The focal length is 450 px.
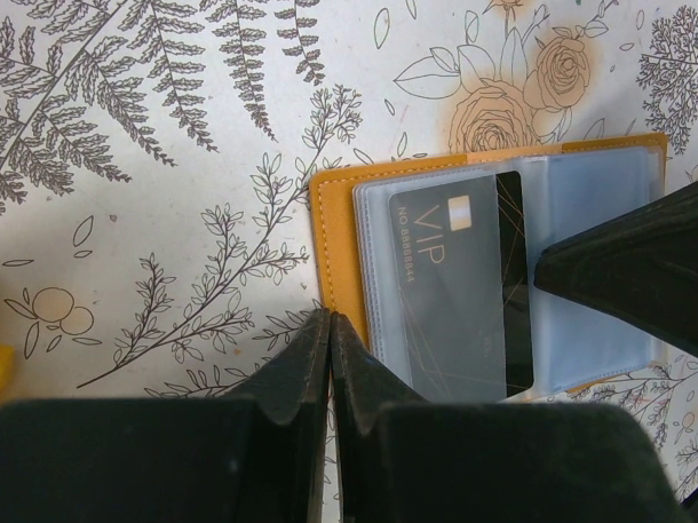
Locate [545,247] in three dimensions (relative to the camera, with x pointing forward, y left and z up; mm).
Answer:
(170, -73, 5)

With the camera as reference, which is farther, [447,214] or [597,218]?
[597,218]

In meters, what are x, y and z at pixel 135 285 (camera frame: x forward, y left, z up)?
(0.128, 0.062, -0.007)

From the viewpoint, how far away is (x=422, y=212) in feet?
0.492

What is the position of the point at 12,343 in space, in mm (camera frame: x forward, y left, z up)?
(118, 92, -23)

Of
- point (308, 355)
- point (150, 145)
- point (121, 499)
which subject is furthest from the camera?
point (150, 145)

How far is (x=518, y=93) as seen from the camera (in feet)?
0.551

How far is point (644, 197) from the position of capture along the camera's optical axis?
0.606 ft

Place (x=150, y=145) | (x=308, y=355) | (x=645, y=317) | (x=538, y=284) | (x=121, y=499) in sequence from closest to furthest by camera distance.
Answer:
1. (x=121, y=499)
2. (x=308, y=355)
3. (x=150, y=145)
4. (x=645, y=317)
5. (x=538, y=284)

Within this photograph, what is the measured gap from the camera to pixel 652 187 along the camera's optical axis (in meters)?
0.187

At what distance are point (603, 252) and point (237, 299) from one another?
0.388ft

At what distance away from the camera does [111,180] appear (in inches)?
4.78

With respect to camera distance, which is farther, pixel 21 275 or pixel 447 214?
pixel 447 214

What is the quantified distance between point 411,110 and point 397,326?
7.3cm

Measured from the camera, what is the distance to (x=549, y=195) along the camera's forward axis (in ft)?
0.546

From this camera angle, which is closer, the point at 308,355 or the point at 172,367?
the point at 308,355

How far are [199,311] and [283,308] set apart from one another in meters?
0.026

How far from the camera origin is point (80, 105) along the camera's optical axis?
0.381ft

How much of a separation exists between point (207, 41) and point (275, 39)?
0.020 meters

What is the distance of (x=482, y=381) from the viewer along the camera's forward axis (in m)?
0.167

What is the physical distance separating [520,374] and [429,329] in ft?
0.151

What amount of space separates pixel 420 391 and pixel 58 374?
11.5 cm

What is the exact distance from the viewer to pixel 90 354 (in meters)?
0.126
